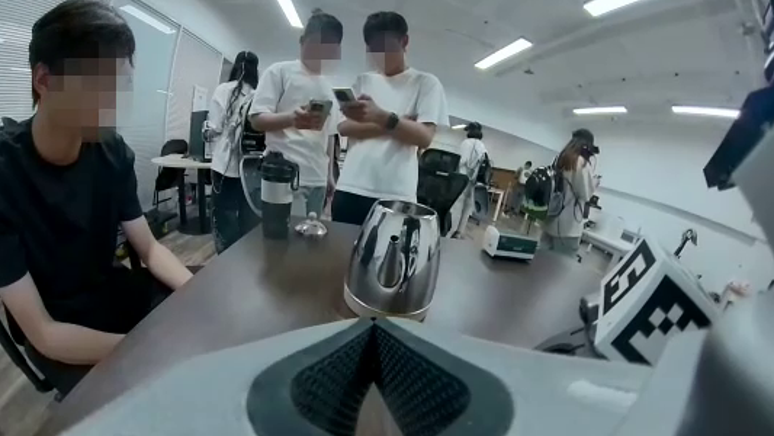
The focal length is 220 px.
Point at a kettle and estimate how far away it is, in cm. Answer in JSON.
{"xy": [391, 278], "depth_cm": 28.3}
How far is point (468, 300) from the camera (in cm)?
42.4
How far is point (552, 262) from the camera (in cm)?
70.3
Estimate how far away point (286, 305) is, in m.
0.324
